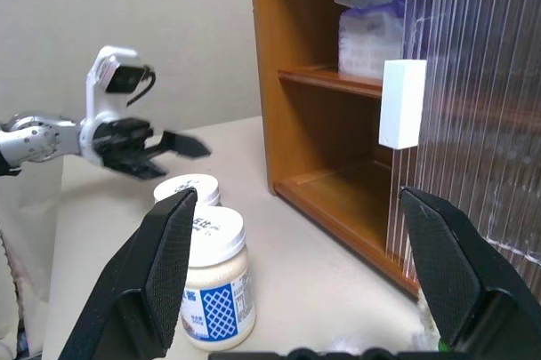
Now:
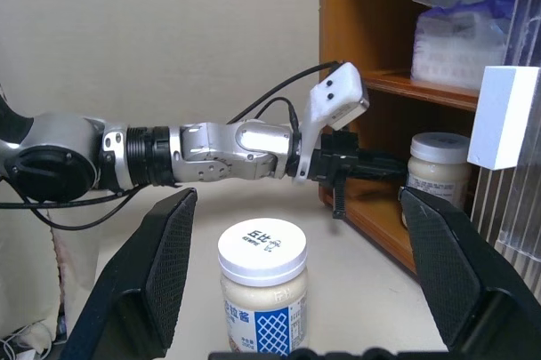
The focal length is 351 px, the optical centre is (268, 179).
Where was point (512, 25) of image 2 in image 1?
[405, 25]
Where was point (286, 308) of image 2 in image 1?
[228, 285]
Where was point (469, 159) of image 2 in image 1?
[380, 141]
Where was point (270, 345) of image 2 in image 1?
[217, 319]
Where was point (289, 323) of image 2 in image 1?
[233, 297]
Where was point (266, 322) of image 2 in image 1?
[211, 298]
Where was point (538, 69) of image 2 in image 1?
[426, 62]
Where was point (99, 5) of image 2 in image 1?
[38, 8]
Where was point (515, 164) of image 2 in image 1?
[417, 143]
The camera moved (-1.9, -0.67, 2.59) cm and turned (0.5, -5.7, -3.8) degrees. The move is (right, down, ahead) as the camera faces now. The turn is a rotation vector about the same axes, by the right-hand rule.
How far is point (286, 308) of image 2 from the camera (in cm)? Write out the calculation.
In image 1: (228, 285)
Lens distortion: small
With the camera's turn undone = (228, 285) rotated by (-0.5, 5.7, 3.8) degrees = (256, 286)
Parallax in x = 256 - 286 = -30 px
Pixels from centre = 256 - 268 = -12 px
Depth = (focal length × move right - pixels from centre × move ahead) / parallax = (351 × (-1.9) - (-12) × 2.59) / (-30) = (-666.9 - (-31.08)) / (-30) = -635.82 / (-30) = 21.2 cm
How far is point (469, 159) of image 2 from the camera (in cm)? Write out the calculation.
In image 1: (380, 141)
Lens distortion: small
With the camera's turn undone = (380, 141) rotated by (-0.5, 5.7, 3.8) degrees = (422, 152)
Parallax in x = 422 - 469 = -47 px
Pixels from centre = 422 - 268 = 154 px
Depth = (focal length × move right - pixels from centre × move ahead) / parallax = (351 × (-1.9) - 154 × 2.59) / (-47) = (-666.9 - 398.86) / (-47) = -1065.76 / (-47) = 22.7 cm
